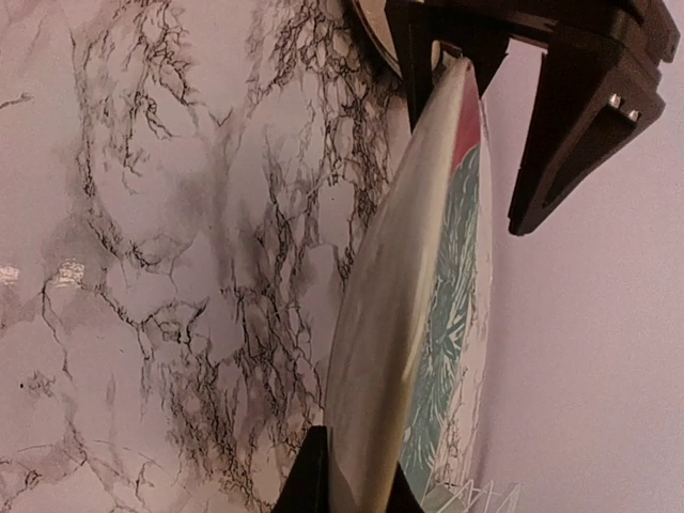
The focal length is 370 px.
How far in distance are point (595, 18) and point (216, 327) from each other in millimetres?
239

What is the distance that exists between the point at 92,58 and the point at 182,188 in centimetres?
9.9

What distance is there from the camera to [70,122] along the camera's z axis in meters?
0.156

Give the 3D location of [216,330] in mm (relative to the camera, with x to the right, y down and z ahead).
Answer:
(-74, 49, 224)

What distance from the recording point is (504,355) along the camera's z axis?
532 millimetres

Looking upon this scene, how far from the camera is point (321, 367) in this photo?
28.7 centimetres

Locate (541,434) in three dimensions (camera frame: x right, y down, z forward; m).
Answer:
(0.333, 0.288, 0.475)

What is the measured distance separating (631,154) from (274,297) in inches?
20.46

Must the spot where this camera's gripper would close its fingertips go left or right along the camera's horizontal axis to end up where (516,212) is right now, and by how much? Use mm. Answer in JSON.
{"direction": "right", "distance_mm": 65}

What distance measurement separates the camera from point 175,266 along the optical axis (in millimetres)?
205

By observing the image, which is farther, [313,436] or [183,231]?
[183,231]

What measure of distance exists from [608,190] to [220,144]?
1.676 feet

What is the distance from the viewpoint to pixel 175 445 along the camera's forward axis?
200 mm

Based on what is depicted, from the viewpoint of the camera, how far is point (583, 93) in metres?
0.075

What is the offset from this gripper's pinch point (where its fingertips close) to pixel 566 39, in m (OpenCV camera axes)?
(0.060, -0.108, -0.022)

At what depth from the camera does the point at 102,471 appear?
0.164 meters

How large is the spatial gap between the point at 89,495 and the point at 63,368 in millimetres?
84

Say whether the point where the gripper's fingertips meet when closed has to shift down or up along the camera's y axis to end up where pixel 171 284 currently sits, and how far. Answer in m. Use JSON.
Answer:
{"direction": "up", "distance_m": 0.034}

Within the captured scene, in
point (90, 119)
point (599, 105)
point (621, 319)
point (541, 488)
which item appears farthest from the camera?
point (541, 488)

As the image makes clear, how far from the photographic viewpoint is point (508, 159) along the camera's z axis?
0.535 metres

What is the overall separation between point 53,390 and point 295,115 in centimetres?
24.7

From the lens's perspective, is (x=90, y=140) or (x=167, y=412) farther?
(x=167, y=412)

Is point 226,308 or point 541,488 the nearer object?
point 226,308

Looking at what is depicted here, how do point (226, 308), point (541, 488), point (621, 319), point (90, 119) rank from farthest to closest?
point (541, 488) → point (621, 319) → point (226, 308) → point (90, 119)

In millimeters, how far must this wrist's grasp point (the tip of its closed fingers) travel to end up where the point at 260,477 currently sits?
200

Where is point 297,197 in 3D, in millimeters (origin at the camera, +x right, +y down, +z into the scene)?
(-26, -42, 270)

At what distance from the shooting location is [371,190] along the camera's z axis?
1.080 ft
